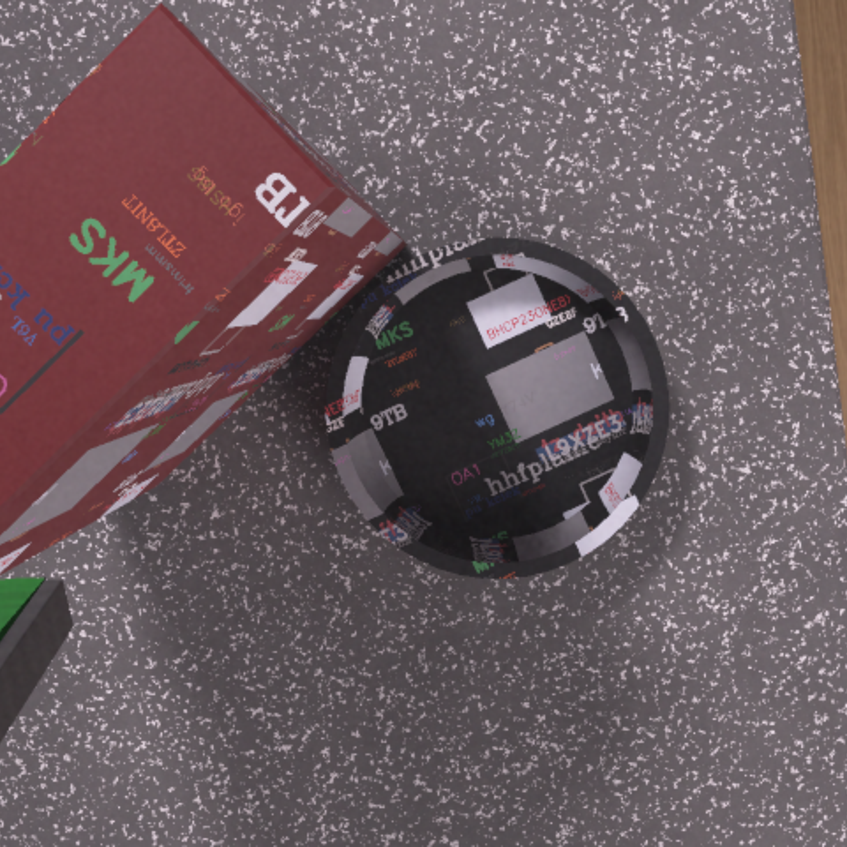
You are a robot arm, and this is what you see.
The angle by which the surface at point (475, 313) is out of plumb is 90 deg.
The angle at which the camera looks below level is 82 deg.
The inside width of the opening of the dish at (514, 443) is 92 mm.
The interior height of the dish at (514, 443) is 18 mm.
